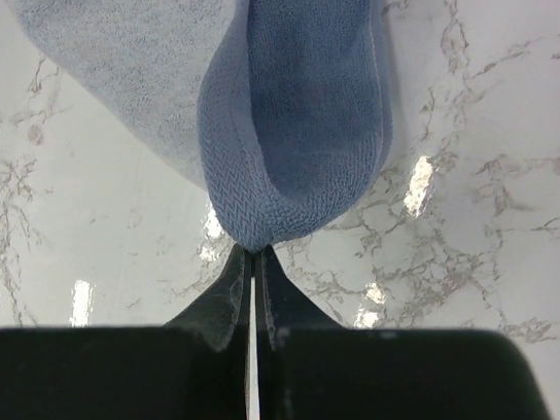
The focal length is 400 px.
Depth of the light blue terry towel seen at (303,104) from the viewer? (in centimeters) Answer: roughly 18.9 cm
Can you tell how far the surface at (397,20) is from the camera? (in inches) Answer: roughly 7.4 in
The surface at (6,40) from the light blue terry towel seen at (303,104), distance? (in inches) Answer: roughly 7.9 in
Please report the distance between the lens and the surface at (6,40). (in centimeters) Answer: roughly 24.2 cm
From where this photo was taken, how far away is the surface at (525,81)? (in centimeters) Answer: roughly 18.2 cm
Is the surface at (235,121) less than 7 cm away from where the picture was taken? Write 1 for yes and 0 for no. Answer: 0
